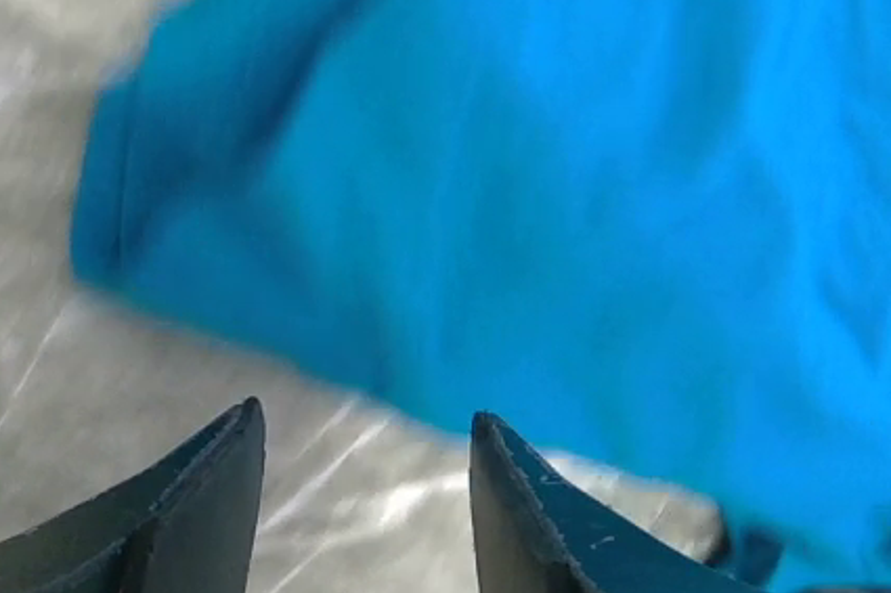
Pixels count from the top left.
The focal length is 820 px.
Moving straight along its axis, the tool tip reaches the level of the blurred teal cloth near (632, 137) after 11 centimetres.
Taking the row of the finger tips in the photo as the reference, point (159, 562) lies below it.
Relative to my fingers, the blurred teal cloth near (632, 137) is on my right.
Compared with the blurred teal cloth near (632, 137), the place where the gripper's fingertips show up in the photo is lower.
